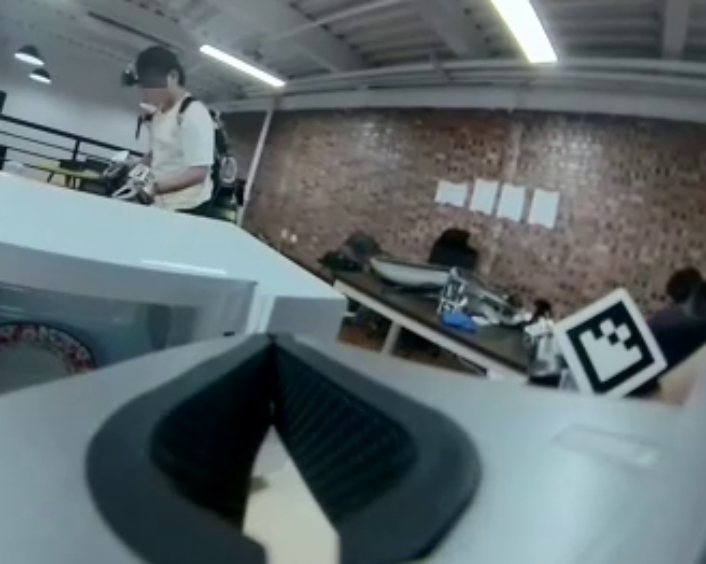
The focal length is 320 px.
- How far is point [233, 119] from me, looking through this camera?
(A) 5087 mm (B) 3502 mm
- (A)
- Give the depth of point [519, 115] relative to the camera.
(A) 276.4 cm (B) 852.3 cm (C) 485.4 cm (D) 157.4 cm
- (A)
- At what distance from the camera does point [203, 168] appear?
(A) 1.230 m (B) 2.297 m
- (A)
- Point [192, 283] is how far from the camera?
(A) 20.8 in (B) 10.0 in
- (B)
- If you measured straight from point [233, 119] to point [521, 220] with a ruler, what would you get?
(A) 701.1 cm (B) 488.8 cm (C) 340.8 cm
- (B)
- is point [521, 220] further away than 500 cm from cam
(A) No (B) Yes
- (A)
